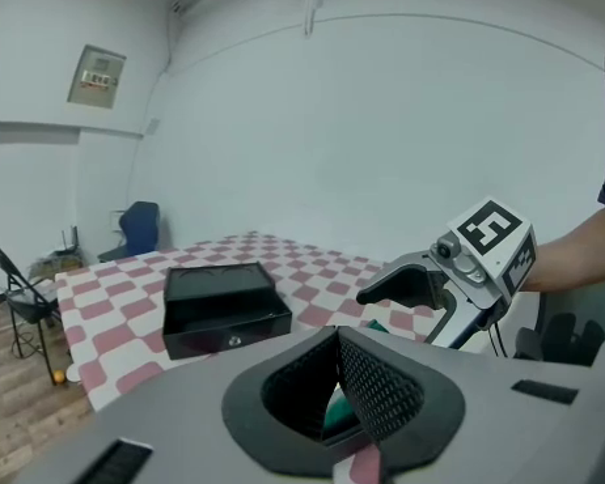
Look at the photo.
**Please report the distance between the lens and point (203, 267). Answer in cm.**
Approx. 52.2 centimeters.

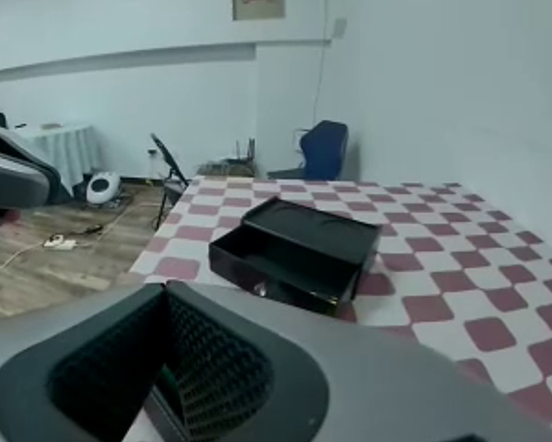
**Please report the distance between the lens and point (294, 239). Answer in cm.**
Approx. 54.9 centimeters.

